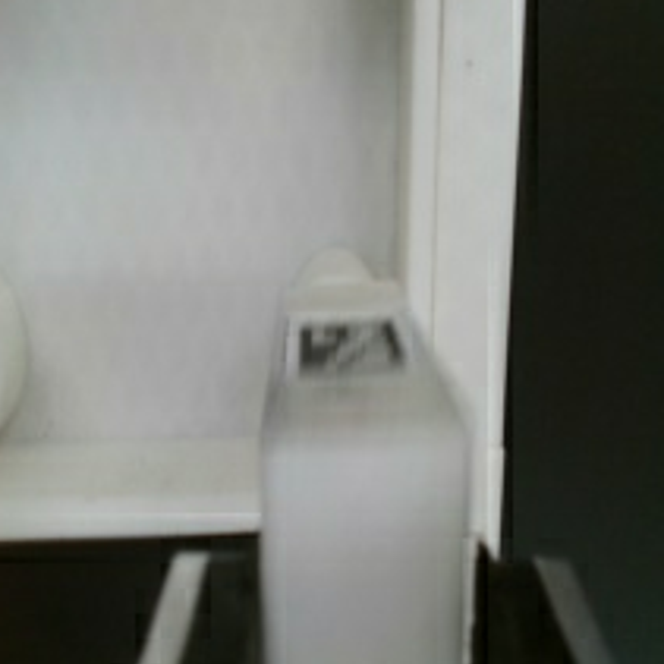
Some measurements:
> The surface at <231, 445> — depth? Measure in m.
Roughly 0.165 meters.
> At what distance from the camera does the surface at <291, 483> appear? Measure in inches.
Roughly 2.6 inches.
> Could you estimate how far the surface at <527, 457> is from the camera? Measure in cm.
Roughly 17.1 centimeters.
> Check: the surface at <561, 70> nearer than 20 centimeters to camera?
Yes.
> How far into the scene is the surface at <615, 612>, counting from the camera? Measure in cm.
Roughly 18.1 centimeters.
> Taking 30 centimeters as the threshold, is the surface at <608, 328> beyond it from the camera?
No.
